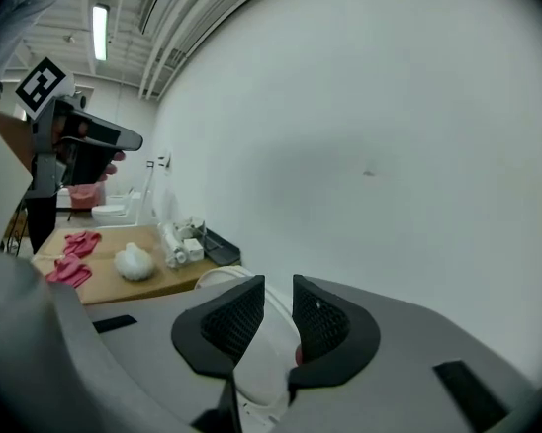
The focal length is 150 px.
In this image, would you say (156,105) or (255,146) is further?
(156,105)

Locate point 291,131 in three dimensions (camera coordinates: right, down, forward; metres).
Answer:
(0.063, -0.259, 0.415)

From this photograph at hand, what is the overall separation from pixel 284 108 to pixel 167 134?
163.9 cm

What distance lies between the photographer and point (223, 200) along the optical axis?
64.9 cm

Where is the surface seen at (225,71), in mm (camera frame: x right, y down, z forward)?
(-281, -886, 660)

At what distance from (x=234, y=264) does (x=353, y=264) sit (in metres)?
0.423

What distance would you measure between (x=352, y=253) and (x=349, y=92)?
41.9 cm

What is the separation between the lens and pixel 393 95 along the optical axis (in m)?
0.229

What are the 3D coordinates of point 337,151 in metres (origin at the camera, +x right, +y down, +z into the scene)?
(0.168, -0.161, 0.335)

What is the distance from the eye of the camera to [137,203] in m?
1.339

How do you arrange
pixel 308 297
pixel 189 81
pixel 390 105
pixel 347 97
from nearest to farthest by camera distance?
pixel 308 297, pixel 390 105, pixel 347 97, pixel 189 81

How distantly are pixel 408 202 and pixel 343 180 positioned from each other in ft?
0.505

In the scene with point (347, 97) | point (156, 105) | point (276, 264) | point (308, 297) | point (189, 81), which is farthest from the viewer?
point (156, 105)

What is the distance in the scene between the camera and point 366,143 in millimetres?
290

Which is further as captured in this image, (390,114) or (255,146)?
(255,146)

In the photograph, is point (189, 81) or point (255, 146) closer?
point (255, 146)

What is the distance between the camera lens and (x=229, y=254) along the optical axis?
0.588 meters

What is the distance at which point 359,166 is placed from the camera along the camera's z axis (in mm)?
306

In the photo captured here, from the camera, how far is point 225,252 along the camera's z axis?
1.961ft

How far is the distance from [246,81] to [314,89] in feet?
1.301

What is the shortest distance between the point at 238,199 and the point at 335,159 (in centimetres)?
38.2

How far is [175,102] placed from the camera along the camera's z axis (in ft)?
4.226

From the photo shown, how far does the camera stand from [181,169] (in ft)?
3.306
